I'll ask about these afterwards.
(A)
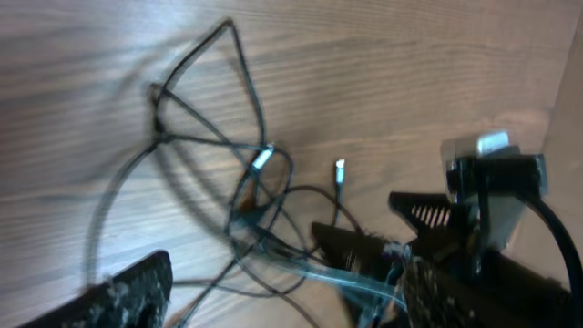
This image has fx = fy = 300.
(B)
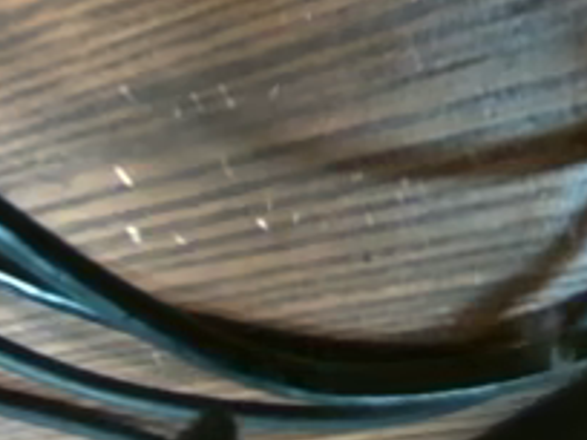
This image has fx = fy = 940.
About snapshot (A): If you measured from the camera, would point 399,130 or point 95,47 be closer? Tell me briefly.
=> Of point 399,130 and point 95,47, nearest the camera position is point 95,47.
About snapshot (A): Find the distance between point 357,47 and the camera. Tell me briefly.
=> The depth of point 357,47 is 34.1 cm.
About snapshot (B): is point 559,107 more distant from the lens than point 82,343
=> No
